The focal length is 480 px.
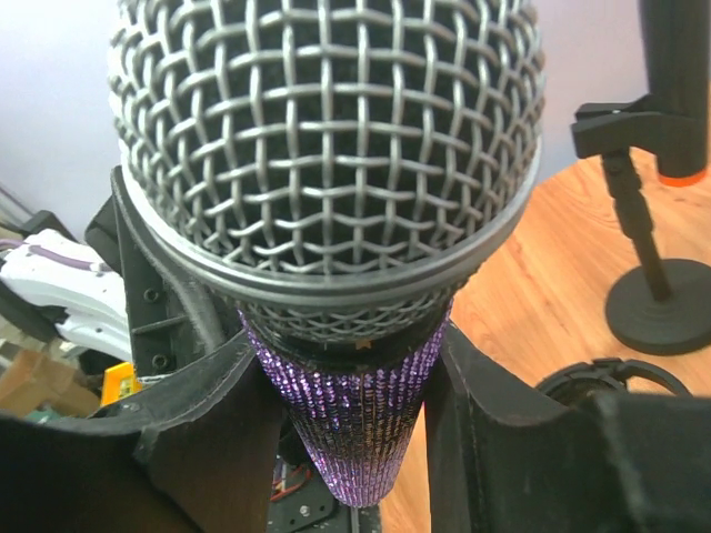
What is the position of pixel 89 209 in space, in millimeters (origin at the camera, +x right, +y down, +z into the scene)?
(-405, -87, 733)

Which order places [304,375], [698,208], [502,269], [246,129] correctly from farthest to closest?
[502,269], [698,208], [304,375], [246,129]

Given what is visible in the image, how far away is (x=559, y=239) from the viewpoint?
60.5cm

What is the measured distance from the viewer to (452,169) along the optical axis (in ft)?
0.178

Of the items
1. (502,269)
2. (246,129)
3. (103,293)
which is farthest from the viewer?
(502,269)

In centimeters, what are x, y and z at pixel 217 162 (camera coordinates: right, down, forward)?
(-1.5, -1.1, 5.3)

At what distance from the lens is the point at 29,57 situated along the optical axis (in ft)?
2.039

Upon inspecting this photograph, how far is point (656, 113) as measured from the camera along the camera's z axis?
310 mm

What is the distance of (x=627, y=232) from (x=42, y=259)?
52.3 cm

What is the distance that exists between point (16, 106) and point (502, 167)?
0.789 m

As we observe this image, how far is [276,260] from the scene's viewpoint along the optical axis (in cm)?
5.8

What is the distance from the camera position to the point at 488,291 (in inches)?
24.18

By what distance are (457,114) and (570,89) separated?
723mm

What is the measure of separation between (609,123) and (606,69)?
0.409 metres

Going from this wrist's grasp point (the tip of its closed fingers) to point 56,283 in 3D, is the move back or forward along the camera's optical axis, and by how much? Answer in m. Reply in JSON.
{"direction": "forward", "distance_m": 0.282}

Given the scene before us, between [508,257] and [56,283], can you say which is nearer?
[56,283]

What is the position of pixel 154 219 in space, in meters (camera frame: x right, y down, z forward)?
(-0.026, -0.006, 0.061)

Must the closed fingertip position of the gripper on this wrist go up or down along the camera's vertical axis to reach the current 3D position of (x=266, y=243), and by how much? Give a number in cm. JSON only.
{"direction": "up", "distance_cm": 2.0}

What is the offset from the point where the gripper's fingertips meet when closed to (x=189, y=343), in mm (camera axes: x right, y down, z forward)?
(-71, 17, 62)

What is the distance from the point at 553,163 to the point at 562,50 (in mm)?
160

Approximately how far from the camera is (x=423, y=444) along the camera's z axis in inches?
1.26

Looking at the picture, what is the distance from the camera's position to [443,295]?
6.8cm

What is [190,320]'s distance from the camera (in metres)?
0.205

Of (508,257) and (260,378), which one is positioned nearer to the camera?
(260,378)

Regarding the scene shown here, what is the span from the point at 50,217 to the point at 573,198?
0.634 m

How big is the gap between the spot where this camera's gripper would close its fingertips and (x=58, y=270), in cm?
39.1

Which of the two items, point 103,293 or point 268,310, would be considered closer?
point 268,310
